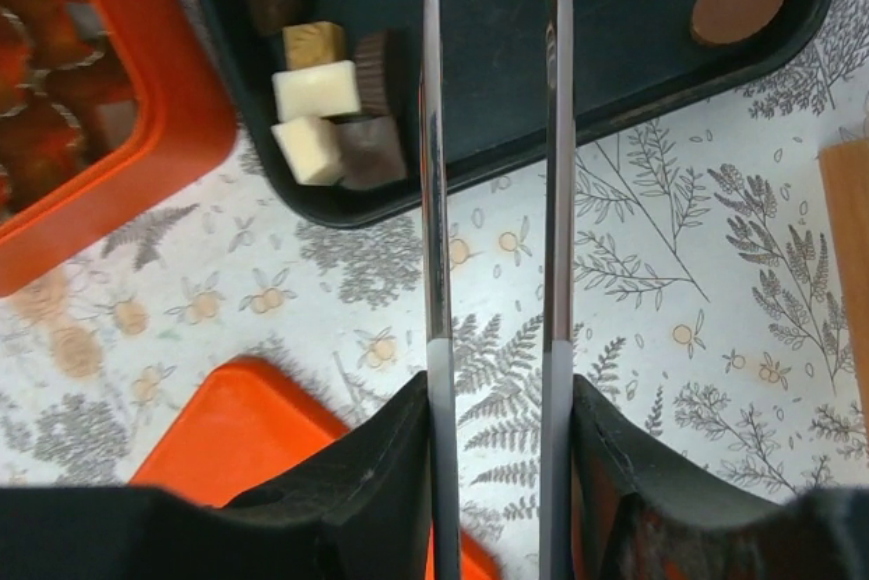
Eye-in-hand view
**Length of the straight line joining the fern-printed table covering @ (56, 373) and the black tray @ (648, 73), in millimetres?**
Somewhere around 336 millimetres.

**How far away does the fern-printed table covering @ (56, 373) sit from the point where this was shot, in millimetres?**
It's about 320 millimetres away.

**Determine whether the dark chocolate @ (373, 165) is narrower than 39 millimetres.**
yep

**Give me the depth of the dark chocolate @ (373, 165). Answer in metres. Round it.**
Estimated at 0.26 metres.

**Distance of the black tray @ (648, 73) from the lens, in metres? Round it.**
0.25 metres or so.

